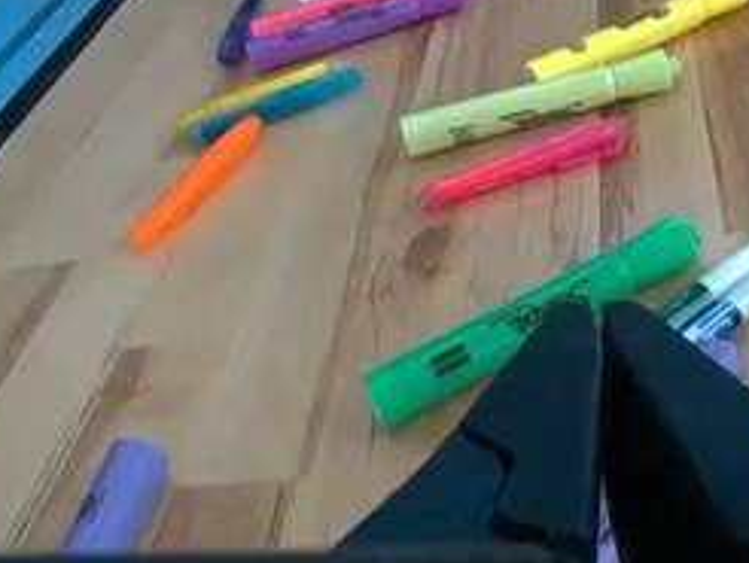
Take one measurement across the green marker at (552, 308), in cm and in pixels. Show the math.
Physical span ≈ 11.8 cm
Endpoints: (375, 405), (695, 230)
Span in pixels = sqrt((695 - 375)^2 + (405 - 230)^2) = 365 px
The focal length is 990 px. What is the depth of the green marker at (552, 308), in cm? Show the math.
Distance = focal length * physical span / span in pixels = 990 * 11.8 / 365 = 32.0 cm
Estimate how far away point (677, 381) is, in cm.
8.3
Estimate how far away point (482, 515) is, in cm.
6.1
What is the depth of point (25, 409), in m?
0.343
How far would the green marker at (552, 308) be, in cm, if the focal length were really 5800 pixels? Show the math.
Distance = focal length * physical span / span in pixels = 5800 * 11.8 / 365 = 187.5 cm
